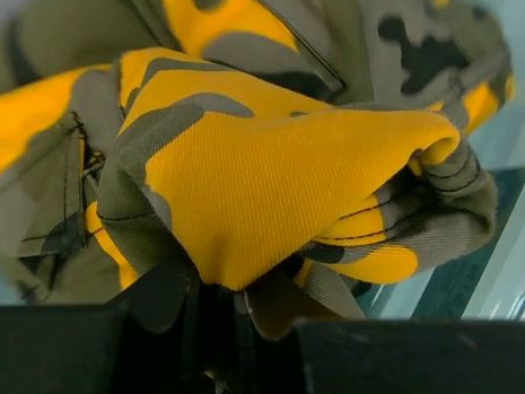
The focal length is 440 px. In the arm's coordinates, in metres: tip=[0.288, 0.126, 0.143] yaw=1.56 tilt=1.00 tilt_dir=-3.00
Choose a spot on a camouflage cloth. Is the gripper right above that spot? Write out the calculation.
Camouflage cloth: at (262, 165)
Going straight down, the gripper lands at: (217, 231)
Offset right in the picture ~ 0.023 m
Offset up in the picture ~ 0.015 m
Picture right, in the arm's axes = (cos(yaw), sin(yaw)) = (cos(1.56), sin(1.56)) = (0.011, 1.000)
Picture up, in the arm's axes = (-sin(yaw), cos(yaw)) = (-1.000, 0.011)
Move = offset right * picture right + offset up * picture up = 0.023 * (0.011, 1.000) + 0.015 * (-1.000, 0.011) = (-0.015, 0.023) m
New position = tip + move = (0.288, 0.126) + (-0.015, 0.023) = (0.273, 0.149) m
Length of the move = sqrt((-0.015)**2 + 0.023**2) = 0.027 m
Lined up (within 0.02 m)? 0.027 >= 0.02, so no
